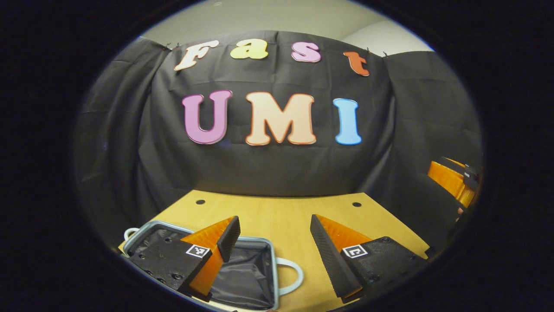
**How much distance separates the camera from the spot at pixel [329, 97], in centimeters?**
62.7 centimeters

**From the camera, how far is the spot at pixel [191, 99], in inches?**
22.3 inches

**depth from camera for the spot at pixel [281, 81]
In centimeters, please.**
59.9 centimeters

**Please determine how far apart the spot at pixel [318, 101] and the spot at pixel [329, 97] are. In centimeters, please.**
7.0 centimeters

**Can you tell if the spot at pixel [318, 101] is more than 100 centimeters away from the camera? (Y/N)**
N

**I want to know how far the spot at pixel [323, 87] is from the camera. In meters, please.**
0.615 meters

